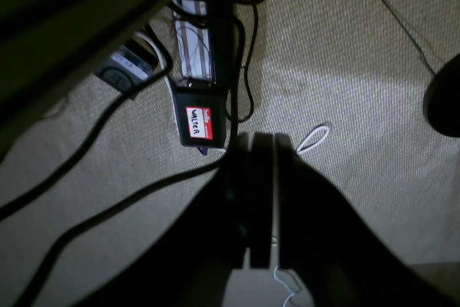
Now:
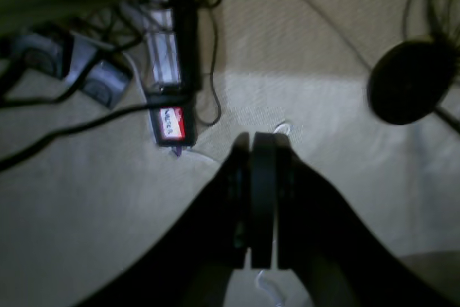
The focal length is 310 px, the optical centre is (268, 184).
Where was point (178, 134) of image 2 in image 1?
[205, 135]
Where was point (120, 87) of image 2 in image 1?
[143, 77]
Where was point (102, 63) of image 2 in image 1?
[125, 51]
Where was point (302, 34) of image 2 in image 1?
[359, 27]
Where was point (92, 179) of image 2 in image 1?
[112, 165]
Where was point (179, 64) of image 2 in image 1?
[211, 59]
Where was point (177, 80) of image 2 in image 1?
[207, 76]
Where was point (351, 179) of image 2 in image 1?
[388, 187]
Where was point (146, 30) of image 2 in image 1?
[175, 15]
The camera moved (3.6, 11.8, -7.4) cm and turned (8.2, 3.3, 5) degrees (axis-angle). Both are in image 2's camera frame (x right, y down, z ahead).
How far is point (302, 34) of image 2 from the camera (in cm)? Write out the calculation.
Same point in image 1: (359, 27)
Lens distortion: small
Corrected for the turn = (359, 27) rotated by (-8.2, -3.3, -5) degrees = (324, 75)
Disparity in y = 75 - 34 = 41 px
Pixels from centre = 75 - 184 = -109 px
Depth = (focal length × move down - pixels from centre × move ahead) / disparity = (310 × 11.8 - (-109) × (-7.4)) / 41 = (3658 - 806.6) / 41 = 2851.4 / 41 = 69.5 cm
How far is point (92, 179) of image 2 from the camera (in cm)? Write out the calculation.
Same point in image 1: (112, 165)
Lens distortion: small
Corrected for the turn = (112, 165) rotated by (-8.2, -3.3, -5) degrees = (89, 225)
Disparity in y = 225 - 179 = 46 px
Pixels from centre = 225 - 184 = 41 px
Depth = (focal length × move down - pixels from centre × move ahead) / disparity = (310 × 11.8 - 41 × (-7.4)) / 46 = (3658 - (-303.4)) / 46 = 3961.4 / 46 = 86.1 cm
